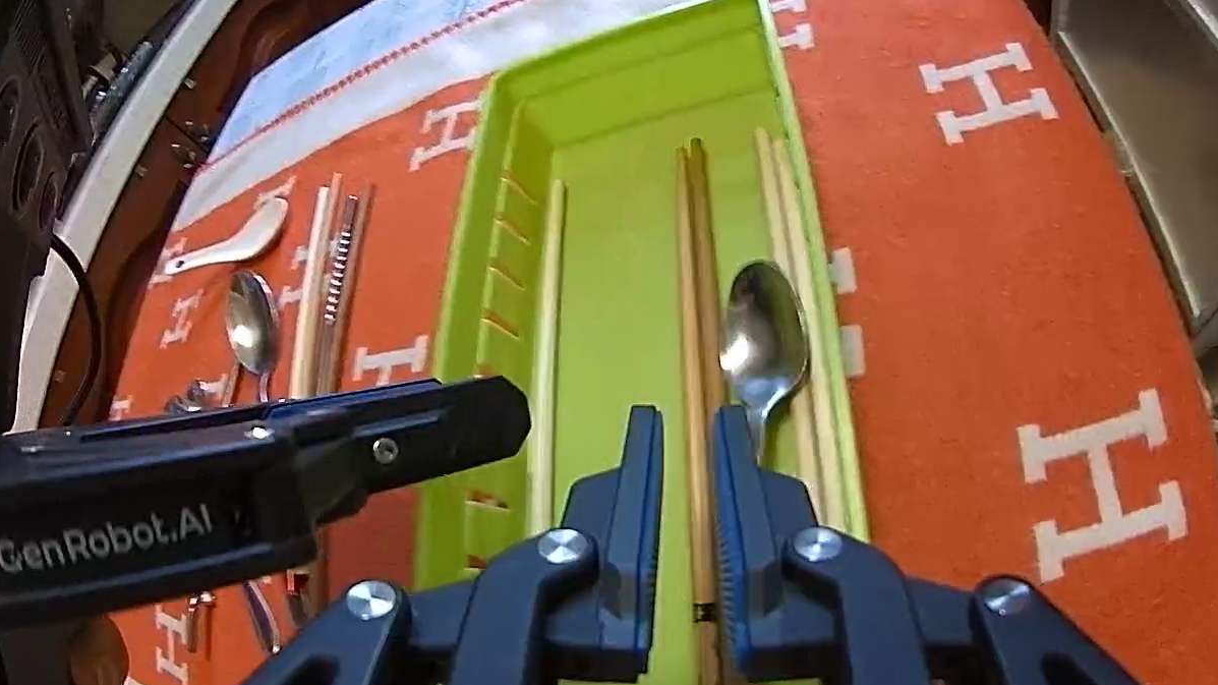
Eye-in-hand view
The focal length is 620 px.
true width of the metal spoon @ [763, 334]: 1 inch.
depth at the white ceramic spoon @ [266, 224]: 14 inches.
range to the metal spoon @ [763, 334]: 7 inches.
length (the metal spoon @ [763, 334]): 2 inches.
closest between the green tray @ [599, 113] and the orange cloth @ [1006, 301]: The orange cloth.
